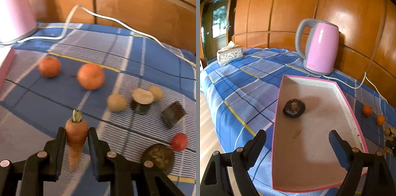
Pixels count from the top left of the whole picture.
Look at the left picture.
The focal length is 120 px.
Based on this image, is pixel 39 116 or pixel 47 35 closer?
pixel 39 116

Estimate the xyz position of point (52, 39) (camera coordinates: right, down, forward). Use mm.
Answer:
(-121, -162, 298)

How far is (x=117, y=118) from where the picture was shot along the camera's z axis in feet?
0.56

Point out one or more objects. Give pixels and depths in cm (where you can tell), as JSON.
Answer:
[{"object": "dark chunk", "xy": [172, 114], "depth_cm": 14.6}, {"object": "red tomato", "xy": [179, 142]}, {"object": "orange carrot", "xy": [76, 140], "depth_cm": 10.4}]

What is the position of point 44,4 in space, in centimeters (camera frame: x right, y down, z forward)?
(-19.7, -38.7, 36.2)

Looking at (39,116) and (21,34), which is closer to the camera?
(39,116)

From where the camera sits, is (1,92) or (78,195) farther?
(1,92)

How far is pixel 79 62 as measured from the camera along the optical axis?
0.782 ft

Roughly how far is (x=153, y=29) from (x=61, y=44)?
29.8 cm

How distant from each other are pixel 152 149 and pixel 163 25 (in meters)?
0.37

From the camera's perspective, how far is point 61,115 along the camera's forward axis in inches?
6.50

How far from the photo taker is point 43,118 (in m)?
0.16

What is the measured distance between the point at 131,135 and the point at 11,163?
0.14 meters

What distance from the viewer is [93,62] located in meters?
0.24

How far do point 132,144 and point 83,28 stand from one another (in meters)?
0.35

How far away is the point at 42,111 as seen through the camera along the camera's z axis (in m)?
0.17

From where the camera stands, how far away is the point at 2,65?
19.0 cm

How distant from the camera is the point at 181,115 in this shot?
140 mm
